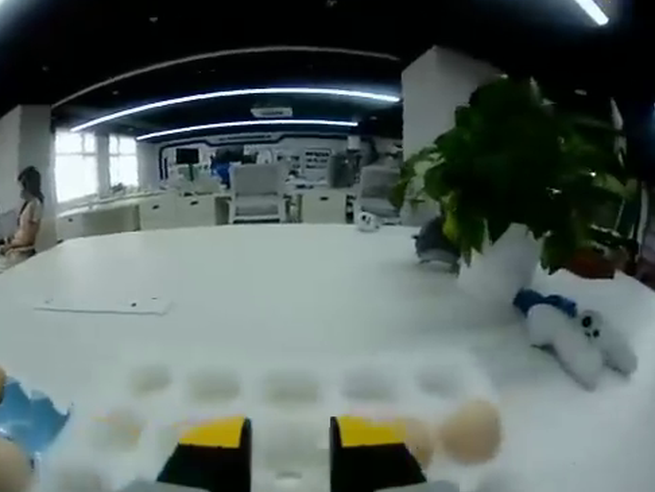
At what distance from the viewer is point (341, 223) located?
2.44m

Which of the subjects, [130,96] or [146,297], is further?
[130,96]

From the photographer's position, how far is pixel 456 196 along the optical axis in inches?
12.69

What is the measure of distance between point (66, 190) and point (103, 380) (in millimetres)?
5647

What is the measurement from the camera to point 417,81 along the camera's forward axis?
2.85 metres

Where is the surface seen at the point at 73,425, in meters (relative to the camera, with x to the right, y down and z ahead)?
(-0.147, 0.101, 0.088)

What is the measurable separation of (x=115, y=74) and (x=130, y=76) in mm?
224

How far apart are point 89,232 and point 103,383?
3070 millimetres

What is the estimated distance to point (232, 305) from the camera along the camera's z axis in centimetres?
33.0

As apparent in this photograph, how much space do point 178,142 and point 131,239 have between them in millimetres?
5777

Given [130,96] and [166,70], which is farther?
[130,96]

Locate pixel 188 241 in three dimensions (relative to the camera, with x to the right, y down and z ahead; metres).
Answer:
(-0.344, -0.018, 0.645)

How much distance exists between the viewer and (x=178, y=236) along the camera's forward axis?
2.354 ft

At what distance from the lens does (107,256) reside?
1.740 feet

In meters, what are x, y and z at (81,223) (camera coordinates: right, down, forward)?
(-2.495, -0.351, 2.104)

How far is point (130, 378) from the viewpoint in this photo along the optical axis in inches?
6.91

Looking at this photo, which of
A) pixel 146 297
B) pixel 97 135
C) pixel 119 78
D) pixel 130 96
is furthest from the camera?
pixel 97 135

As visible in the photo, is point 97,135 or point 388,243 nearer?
point 388,243

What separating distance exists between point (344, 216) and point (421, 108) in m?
1.69

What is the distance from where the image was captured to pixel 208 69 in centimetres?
324.5

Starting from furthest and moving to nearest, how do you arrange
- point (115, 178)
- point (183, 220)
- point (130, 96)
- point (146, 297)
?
point (115, 178)
point (130, 96)
point (183, 220)
point (146, 297)

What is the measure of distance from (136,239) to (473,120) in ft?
2.81

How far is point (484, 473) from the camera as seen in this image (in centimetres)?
9.6
